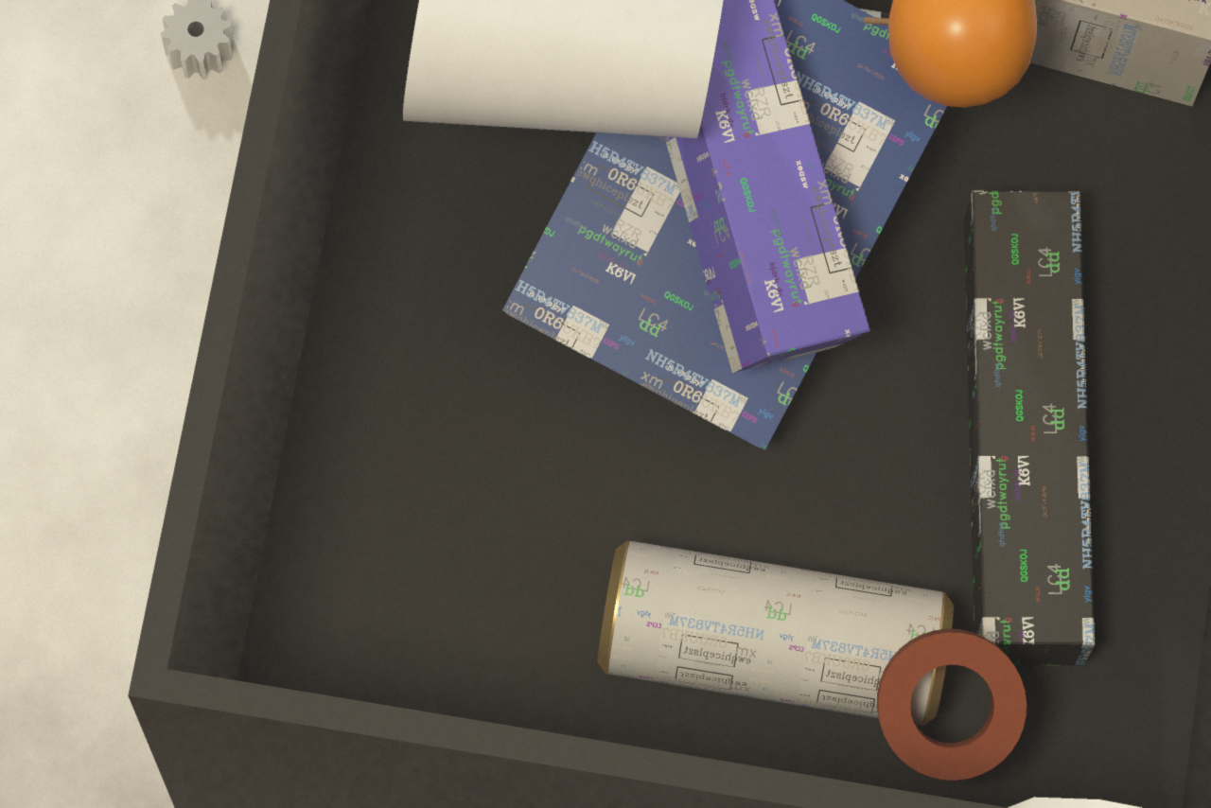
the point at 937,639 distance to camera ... 1.59 m
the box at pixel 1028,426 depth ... 1.66 m
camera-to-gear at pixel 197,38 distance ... 1.72 m
